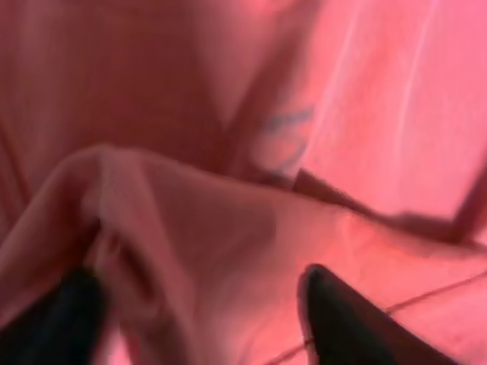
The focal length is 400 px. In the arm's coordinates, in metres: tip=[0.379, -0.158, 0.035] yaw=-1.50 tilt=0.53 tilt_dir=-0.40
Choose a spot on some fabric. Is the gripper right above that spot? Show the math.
Fabric: pixel (228, 104)
Where the gripper would land: (179, 262)
Error right in the image ≈ 0.022 m
Error up in the image ≈ 0.050 m
Image right, in the arm's axes = (cos(yaw), sin(yaw)) = (cos(-1.50), sin(-1.50)) = (0.071, -0.997)
Image up, in the arm's axes = (-sin(yaw), cos(yaw)) = (0.997, 0.071)
Move = error right × image right + error up × image up = 0.022 × (0.071, -0.997) + 0.050 × (0.997, 0.071) = (0.051, -0.018) m
Target = tip + move = (0.379, -0.158) + (0.051, -0.018) = (0.430, -0.176) m
Distance to move = √(0.051² + (-0.018)²) = 0.054 m
Lined up (within 0.02 m)? 0.054 ≥ 0.02, so no
